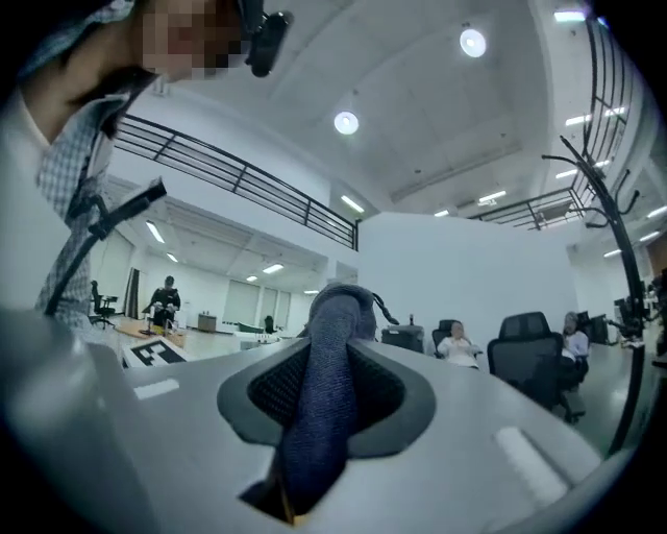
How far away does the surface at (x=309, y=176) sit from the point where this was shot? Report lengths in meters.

about 3.47 m

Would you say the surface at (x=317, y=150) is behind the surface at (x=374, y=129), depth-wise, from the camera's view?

yes

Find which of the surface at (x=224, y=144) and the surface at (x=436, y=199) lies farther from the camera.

the surface at (x=436, y=199)

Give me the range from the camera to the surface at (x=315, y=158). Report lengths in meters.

about 3.75 m

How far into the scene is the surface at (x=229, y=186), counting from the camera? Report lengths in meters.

about 2.05 m

